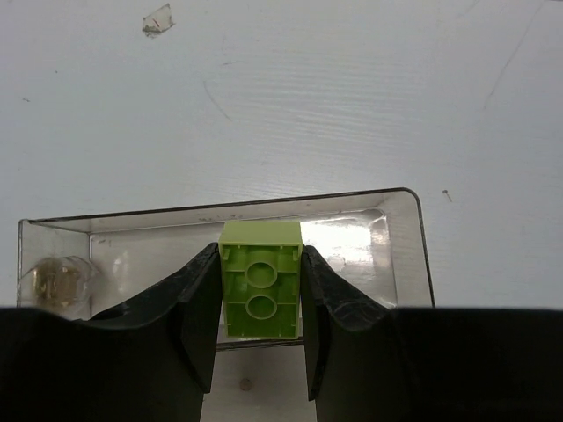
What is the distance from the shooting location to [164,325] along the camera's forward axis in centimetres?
6.9

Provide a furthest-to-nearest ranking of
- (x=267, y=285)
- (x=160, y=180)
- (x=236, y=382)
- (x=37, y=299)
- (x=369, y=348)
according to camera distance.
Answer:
(x=160, y=180) > (x=236, y=382) > (x=37, y=299) > (x=267, y=285) > (x=369, y=348)

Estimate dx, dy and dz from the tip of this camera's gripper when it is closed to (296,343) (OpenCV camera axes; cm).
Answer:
(2.1, 7.3, 9.1)

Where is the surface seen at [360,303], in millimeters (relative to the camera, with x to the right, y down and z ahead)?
(20, 21, 83)

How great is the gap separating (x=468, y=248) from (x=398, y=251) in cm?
5.3

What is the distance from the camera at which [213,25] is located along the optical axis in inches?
10.99

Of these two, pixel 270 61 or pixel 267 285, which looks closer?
pixel 267 285

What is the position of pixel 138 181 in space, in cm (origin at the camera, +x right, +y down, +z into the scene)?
(-10.4, -2.5, 26.3)

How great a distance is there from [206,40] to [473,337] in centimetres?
29.8

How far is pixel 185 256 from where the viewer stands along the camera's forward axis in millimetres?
253

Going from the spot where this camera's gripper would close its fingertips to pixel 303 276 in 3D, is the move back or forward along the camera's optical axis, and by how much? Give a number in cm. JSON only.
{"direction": "back", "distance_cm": 2.4}

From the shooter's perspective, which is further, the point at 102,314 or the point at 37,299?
the point at 37,299

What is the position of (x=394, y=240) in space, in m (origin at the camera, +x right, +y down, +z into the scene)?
(0.086, 0.019, 0.248)

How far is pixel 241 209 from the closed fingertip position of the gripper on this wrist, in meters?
0.07

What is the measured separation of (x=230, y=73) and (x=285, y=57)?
45 millimetres

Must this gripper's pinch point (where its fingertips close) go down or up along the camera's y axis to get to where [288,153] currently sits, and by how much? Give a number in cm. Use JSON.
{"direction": "up", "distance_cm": 6.3}

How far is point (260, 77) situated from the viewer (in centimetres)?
27.2

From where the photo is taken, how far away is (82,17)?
284 mm

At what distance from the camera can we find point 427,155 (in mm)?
259

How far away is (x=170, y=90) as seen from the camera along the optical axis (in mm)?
272

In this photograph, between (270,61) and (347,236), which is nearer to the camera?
(347,236)

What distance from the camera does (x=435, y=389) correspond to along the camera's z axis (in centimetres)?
3.1

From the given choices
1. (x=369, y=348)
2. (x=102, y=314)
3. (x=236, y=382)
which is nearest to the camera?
(x=369, y=348)

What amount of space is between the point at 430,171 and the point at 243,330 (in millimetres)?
190

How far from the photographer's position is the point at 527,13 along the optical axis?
272mm

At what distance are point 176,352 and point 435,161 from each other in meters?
0.24

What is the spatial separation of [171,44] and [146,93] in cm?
4.6
